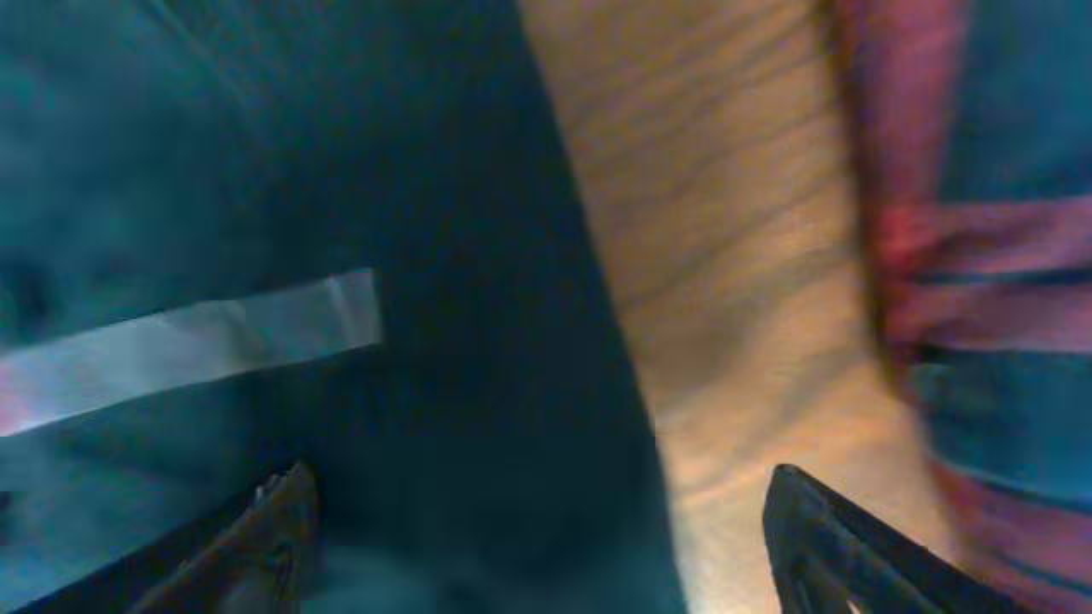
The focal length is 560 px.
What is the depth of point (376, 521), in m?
0.12
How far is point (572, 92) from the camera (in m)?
0.12
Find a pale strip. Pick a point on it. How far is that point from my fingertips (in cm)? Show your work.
Where the fingertips would meet: at (539, 508), depth ≈ 9.5 cm
Pale strip: at (188, 355), depth ≈ 12.1 cm
Forward = object depth - fingertip depth = 12.1 - 9.5 = 2.6 cm
Right of the fingertips ≈ -7.7 cm
Down from the fingertips ≈ -2.4 cm
Distance = √(forward² + right² + down²) = √(2.6² + (-7.7)² + (-2.4)²) = 8.5 cm
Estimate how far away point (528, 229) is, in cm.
12.5
